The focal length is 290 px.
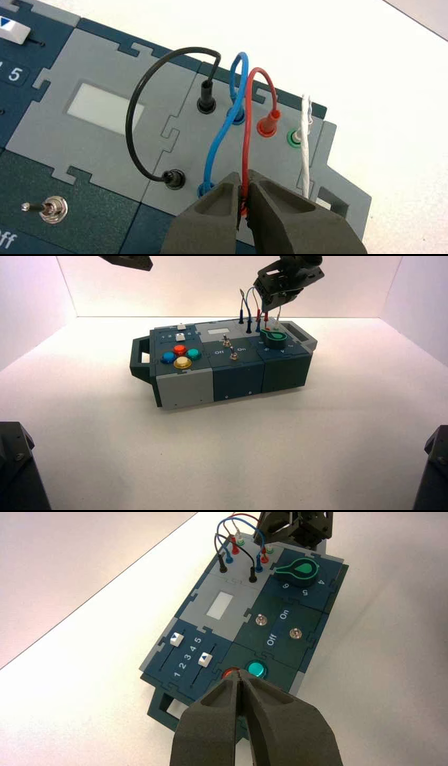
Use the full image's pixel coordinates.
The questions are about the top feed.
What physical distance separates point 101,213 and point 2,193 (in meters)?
0.066

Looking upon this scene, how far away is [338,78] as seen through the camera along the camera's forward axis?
311 mm

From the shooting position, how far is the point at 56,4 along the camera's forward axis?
0.318m

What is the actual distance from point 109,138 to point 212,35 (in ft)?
0.576

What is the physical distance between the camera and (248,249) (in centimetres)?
18.3

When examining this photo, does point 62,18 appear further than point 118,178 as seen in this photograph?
Yes

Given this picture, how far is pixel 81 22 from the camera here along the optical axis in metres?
0.218

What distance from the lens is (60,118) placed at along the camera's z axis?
7.82 inches

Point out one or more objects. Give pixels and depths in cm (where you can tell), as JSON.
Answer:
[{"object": "red wire", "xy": [249, 105]}, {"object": "blue wire", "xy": [218, 138]}, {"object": "black wire", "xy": [129, 117]}, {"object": "green socket", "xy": [294, 138], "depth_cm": 19.8}]

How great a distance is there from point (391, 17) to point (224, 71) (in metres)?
0.249

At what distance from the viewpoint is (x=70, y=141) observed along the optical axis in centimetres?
19.5

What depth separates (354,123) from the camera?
0.983 feet

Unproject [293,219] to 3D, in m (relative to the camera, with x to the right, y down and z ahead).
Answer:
(0.020, 0.027, 0.084)

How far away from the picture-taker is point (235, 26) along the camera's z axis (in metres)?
0.321

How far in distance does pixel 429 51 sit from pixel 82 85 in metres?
0.365

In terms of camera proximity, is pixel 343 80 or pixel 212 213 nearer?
pixel 212 213

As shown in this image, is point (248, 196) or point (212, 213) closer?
point (212, 213)

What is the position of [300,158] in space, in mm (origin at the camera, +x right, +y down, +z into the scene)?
(54, 22, 200)
